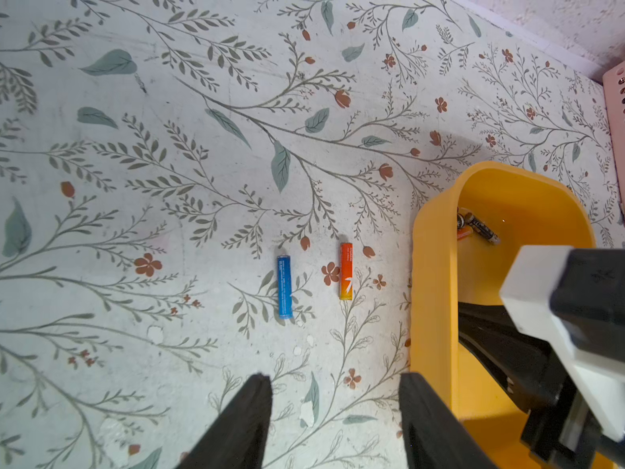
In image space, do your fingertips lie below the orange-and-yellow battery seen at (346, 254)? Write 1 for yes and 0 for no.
1
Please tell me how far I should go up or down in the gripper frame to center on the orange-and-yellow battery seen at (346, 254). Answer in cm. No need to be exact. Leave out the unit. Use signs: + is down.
2
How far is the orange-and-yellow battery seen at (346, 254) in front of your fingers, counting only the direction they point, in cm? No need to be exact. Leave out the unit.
12
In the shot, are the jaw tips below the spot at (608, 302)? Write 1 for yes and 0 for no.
1
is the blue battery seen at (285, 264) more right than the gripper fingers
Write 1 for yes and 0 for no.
0
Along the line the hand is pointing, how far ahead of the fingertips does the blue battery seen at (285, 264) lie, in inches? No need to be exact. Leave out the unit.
4
